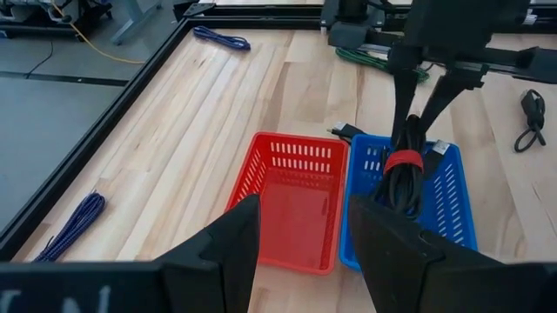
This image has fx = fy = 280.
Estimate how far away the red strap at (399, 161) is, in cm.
21.6
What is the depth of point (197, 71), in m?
0.54
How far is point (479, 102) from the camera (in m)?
0.42
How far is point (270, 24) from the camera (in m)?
0.61
